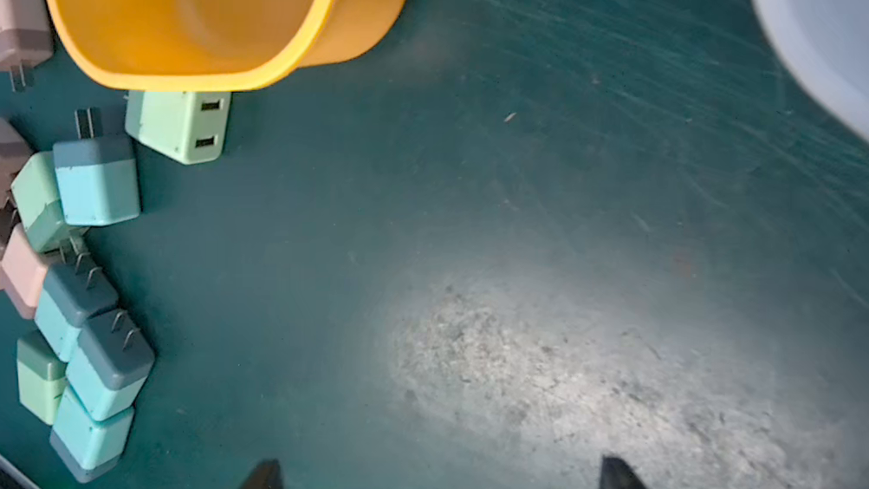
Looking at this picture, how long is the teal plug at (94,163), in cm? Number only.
6.3
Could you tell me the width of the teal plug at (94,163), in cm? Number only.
4.5
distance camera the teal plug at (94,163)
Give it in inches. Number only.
12.6
